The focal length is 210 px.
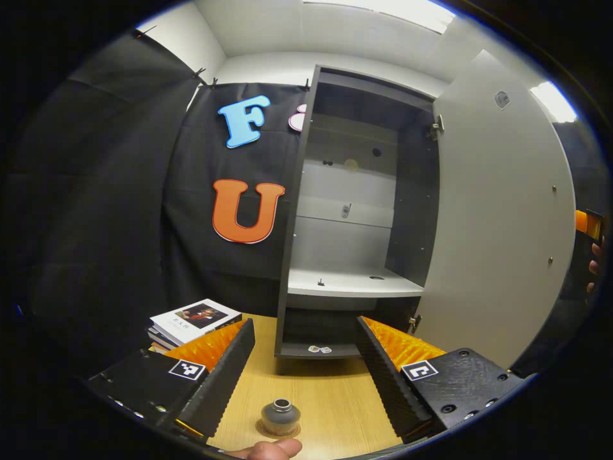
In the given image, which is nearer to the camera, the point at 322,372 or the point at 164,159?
the point at 322,372

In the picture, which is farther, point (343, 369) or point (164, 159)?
point (164, 159)

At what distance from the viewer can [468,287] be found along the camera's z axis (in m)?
0.29

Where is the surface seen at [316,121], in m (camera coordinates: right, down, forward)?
(0.034, -0.449, 0.644)

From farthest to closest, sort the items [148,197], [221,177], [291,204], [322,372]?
[221,177] → [148,197] → [322,372] → [291,204]

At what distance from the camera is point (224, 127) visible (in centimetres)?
80.8

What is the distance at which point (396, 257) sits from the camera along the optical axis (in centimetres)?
60.3

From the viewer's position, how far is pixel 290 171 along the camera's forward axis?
837 mm

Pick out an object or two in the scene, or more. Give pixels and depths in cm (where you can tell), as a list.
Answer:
- pale door (497,217)
- small grey round bottle (280,415)
- dark cabinet (351,211): 65.8 cm

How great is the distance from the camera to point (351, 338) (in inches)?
19.29

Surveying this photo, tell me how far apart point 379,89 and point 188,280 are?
3.486 ft

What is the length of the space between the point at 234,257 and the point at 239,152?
519 millimetres

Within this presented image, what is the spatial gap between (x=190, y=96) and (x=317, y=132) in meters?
0.71

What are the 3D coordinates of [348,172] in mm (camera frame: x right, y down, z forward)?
(141, -223, 657)

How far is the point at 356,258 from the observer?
665mm

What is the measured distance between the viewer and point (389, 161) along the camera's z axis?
673mm

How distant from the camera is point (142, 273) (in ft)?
2.02

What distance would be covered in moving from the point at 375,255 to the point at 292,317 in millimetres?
364
